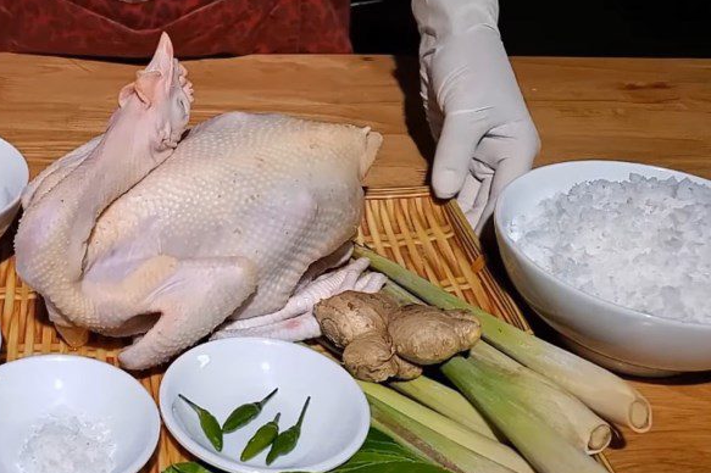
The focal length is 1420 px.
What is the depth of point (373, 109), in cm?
110.9
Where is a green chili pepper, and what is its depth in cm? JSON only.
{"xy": [288, 437], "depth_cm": 75.5}
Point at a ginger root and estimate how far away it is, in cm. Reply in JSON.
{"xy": [393, 334], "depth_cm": 80.5}
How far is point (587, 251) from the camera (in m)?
0.840
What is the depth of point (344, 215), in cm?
83.9
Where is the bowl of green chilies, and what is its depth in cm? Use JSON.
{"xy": [264, 406], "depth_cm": 80.0}
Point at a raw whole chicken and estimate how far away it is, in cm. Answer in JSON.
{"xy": [195, 221], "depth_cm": 79.7}
